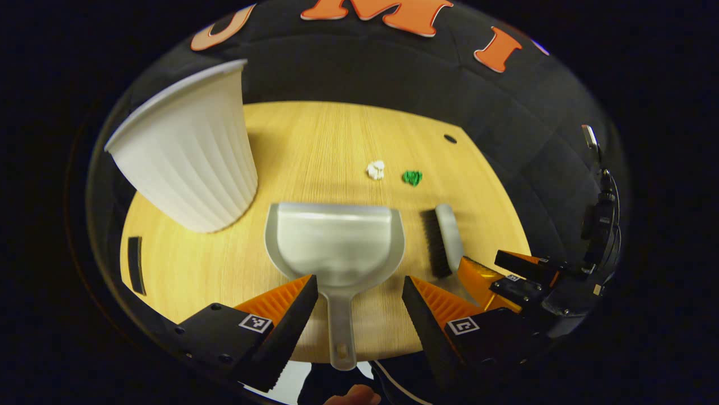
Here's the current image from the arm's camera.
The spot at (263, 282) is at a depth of 176mm.
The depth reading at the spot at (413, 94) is 463mm.
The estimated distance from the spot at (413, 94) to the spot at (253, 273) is 646mm.
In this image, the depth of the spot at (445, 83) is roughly 403mm.
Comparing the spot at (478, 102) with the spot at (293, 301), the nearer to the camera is the spot at (293, 301).
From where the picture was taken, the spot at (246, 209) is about 225mm away.
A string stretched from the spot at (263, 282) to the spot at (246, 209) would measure 119mm.
